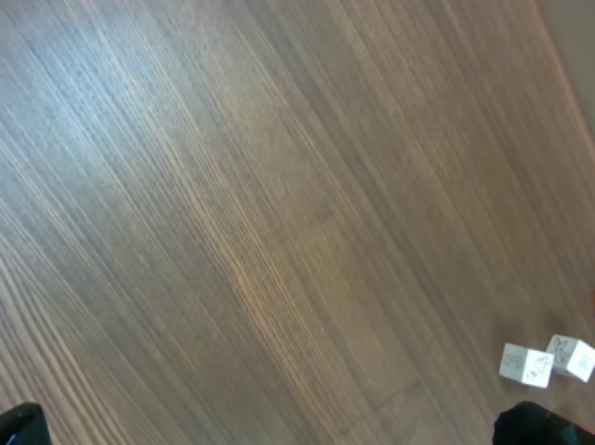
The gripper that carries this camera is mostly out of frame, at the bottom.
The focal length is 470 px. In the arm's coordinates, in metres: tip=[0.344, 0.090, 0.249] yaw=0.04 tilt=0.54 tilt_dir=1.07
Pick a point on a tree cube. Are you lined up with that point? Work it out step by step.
Tree cube: pixel (527, 363)
Where the gripper would land: (174, 305)
Gap right in the picture ~ 0.299 m
Gap up in the picture ~ -0.052 m
Picture right, in the arm's axes = (cos(yaw), sin(yaw)) = (cos(0.04), sin(0.04)) = (0.999, 0.040)
Picture up, in the arm's axes = (-sin(yaw), cos(yaw)) = (-0.040, 0.999)
Move = gap right * picture right + gap up * picture up = 0.299 * (0.999, 0.040) + (-0.052) * (-0.040, 0.999) = (0.301, -0.040) m
New position = tip + move = (0.344, 0.090) + (0.301, -0.040) = (0.645, 0.050) m
Distance to move = sqrt(0.301**2 + (-0.040)**2) = 0.304 m
Lined up (within 0.02 m)? 0.304 >= 0.02, so no
